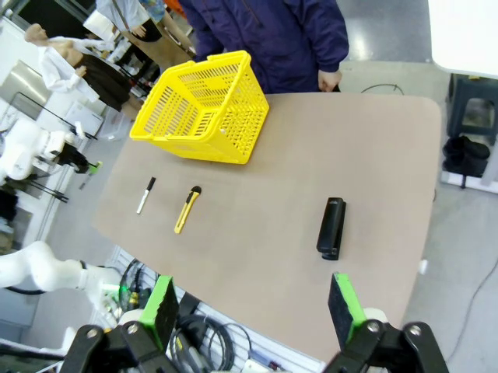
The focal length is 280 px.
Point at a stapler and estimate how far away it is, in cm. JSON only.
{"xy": [332, 227], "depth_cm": 50.0}
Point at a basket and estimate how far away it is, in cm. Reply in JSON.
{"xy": [203, 109], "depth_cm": 91.0}
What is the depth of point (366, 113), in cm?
60.1
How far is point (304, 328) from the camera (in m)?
0.495
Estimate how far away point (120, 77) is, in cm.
220.5
